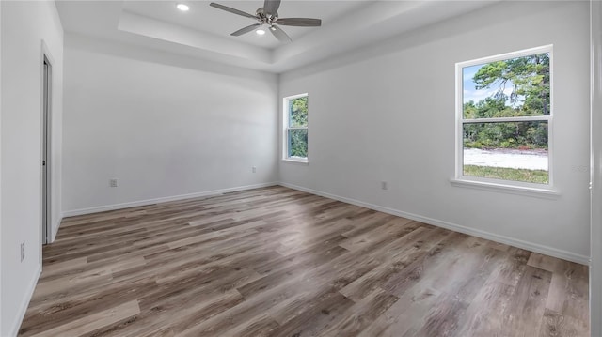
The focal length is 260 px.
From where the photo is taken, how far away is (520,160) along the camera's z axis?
2977mm

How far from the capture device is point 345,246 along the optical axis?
9.51 feet

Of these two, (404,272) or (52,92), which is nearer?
(404,272)

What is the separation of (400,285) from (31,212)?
2.92 metres

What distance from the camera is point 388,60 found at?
405cm

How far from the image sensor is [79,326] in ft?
5.40

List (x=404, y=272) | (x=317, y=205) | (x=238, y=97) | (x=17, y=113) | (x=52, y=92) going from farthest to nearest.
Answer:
(x=238, y=97), (x=317, y=205), (x=52, y=92), (x=404, y=272), (x=17, y=113)

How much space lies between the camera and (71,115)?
3.91m

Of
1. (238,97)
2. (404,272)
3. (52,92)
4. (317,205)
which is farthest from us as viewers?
(238,97)

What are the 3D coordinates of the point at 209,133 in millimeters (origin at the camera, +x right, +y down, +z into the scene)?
(-1844, -700, 5324)

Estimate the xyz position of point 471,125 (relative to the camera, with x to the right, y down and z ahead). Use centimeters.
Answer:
(215, -55, 334)

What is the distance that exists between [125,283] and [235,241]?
112 centimetres

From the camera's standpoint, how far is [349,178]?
4.80m

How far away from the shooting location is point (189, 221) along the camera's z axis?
12.3 ft

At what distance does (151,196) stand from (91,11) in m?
2.83

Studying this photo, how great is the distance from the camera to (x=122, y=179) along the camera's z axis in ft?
14.4

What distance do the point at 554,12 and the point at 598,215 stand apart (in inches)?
122

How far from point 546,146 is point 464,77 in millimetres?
1209

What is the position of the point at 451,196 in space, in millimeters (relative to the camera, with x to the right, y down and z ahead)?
(1961, 369, 3461)

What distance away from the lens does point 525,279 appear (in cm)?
227

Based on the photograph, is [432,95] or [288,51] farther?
[288,51]

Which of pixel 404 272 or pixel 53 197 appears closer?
pixel 404 272

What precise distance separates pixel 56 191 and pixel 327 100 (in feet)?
14.3
